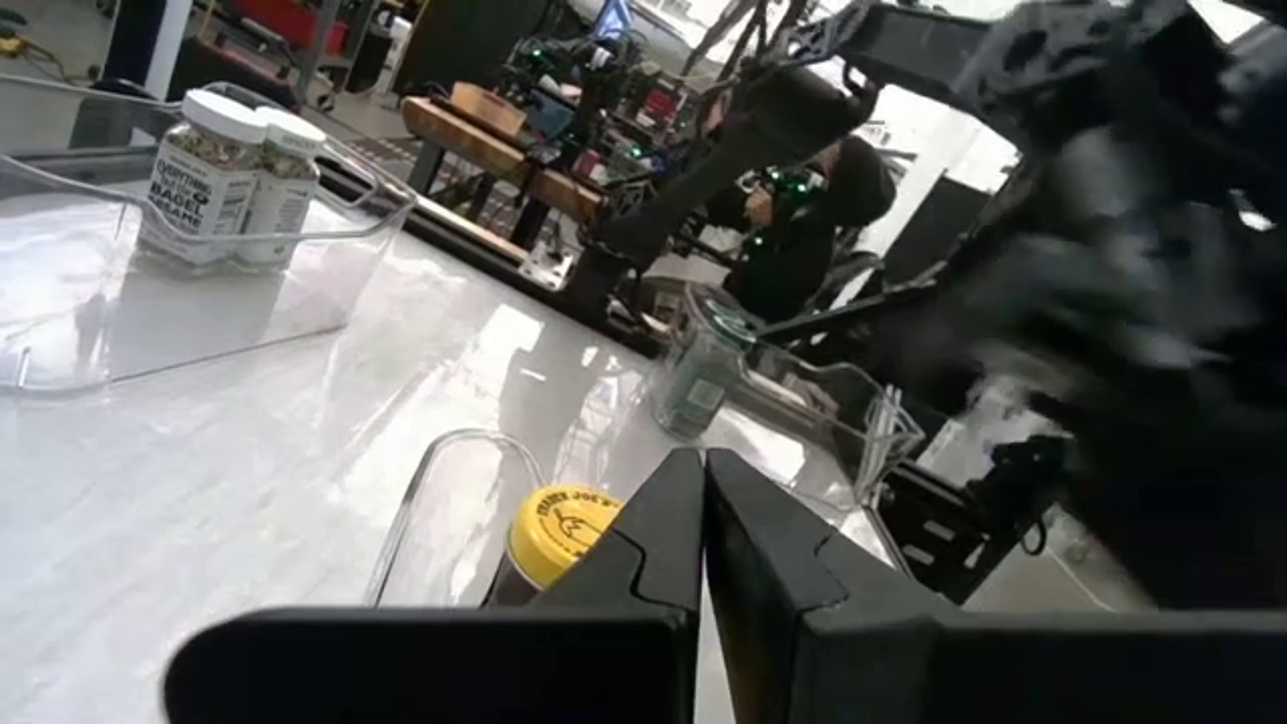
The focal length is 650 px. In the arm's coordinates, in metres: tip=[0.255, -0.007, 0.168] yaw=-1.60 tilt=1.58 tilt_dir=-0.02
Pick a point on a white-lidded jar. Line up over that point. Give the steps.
White-lidded jar: pixel (208, 151)
Where the gripper would land: below the image
Error right in the image ≈ -0.275 m
Error up in the image ≈ 0.323 m
Image right, in the arm's axes = (cos(yaw), sin(yaw)) = (cos(-1.60), sin(-1.60)) = (-0.029, -1.000)
Image up, in the arm's axes = (-sin(yaw), cos(yaw)) = (1.000, -0.029)
Move = error right × image right + error up × image up = -0.275 × (-0.029, -1.000) + 0.323 × (1.000, -0.029) = (0.331, 0.266) m
Goal = tip + move = (0.255, -0.007) + (0.331, 0.266) = (0.586, 0.259) m
Distance to move = √(0.331² + 0.266²) = 0.425 m
Lined up before the move (within 0.02 m)? 0.425 ≥ 0.02, so no
